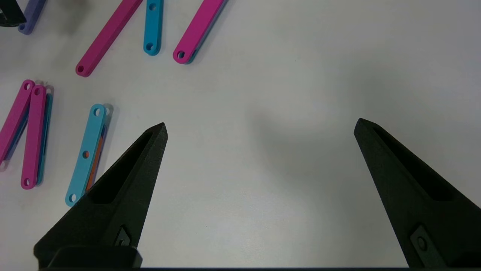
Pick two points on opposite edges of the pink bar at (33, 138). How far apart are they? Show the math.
Physical size ≈ 12.9 cm
Endpoints: (28, 189), (40, 85)
Size in pixels = sqrt((40 - 28)^2 + (189 - 85)^2) = 105 px
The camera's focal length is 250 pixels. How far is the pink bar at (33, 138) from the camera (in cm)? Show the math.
Distance = focal length * physical size / size in pixels = 250 * 12.9 / 105 = 30.7 cm
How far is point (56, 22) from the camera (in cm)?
33.2
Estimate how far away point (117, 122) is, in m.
0.286
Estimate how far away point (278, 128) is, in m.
0.243
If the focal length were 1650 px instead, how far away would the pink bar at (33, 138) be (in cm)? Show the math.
Distance = focal length * physical size / size in pixels = 1650 * 12.9 / 105 = 202.7 cm
